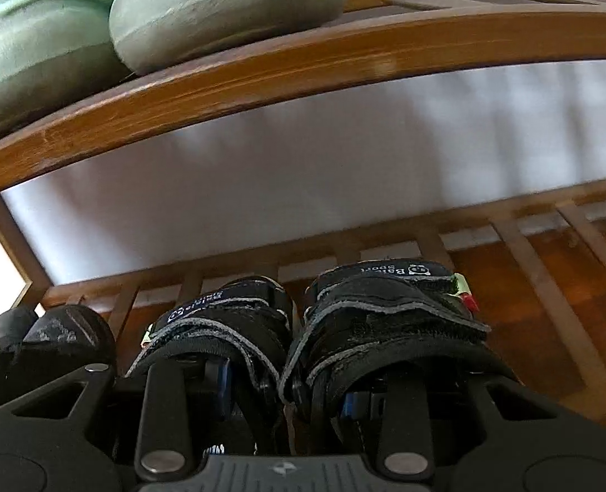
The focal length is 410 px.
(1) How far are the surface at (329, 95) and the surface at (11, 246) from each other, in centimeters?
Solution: About 35.0 cm apart.
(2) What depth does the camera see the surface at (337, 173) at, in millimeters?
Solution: I'd say 342 mm.
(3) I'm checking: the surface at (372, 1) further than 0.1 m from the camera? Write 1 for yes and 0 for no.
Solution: 1
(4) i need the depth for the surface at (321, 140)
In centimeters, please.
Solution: Close to 32.5 cm.
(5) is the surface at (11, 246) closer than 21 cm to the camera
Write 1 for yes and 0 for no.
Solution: 0
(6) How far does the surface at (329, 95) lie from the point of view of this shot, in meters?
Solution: 0.303 m, roughly.
